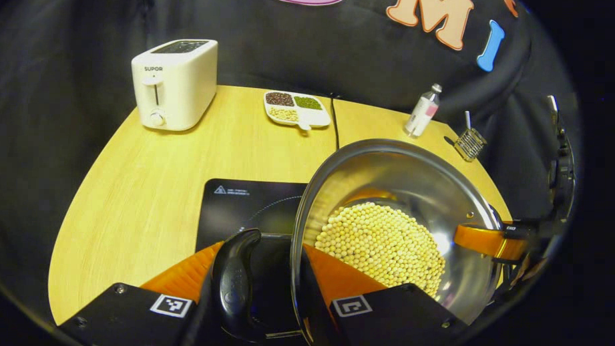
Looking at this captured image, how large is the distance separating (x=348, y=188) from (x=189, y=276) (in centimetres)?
16.4

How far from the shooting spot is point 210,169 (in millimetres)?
314

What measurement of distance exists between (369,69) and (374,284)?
0.658 metres

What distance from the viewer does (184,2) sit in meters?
0.311

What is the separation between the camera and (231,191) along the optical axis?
0.809 ft

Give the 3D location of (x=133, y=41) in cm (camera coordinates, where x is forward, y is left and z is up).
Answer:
(30.7, 42.8, 38.6)

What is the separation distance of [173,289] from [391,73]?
0.742 metres

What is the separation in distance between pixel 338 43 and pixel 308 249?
0.605 metres

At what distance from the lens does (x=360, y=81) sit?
604mm

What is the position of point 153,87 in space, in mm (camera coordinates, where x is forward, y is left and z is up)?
(252, 243, 157)

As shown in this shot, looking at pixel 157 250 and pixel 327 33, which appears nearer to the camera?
pixel 157 250

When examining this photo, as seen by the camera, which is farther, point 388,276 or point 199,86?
point 199,86

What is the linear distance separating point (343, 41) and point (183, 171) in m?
0.560

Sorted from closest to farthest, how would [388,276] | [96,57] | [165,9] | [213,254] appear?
[213,254]
[388,276]
[96,57]
[165,9]

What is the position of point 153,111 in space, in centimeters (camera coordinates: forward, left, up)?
(28.8, 26.5, 12.1)

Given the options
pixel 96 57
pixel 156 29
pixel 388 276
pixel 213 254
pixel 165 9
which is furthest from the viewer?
pixel 156 29

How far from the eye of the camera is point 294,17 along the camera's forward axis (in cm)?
42.7

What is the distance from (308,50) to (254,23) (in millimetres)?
179

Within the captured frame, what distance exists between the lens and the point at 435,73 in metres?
0.571

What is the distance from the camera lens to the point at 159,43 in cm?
37.3

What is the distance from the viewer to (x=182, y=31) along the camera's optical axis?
38.5cm

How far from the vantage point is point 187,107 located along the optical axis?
314mm

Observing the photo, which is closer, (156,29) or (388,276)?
(388,276)
